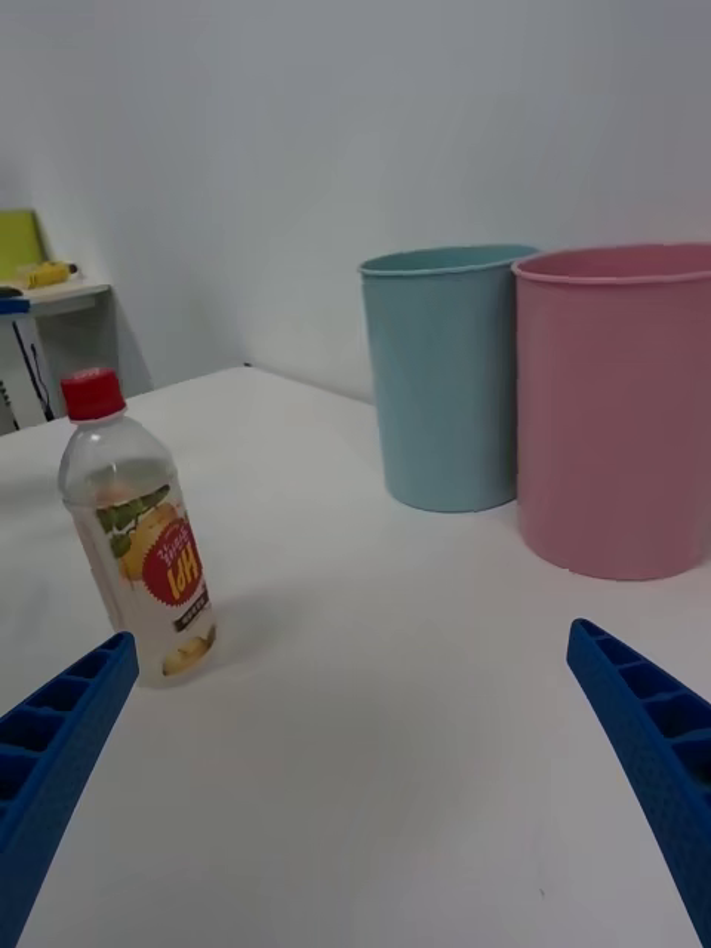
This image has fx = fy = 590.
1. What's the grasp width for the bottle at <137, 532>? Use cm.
The estimated width of the bottle at <137, 532> is 6.3 cm.
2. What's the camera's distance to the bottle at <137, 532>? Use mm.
In camera coordinates, the bottle at <137, 532> has a depth of 336 mm.
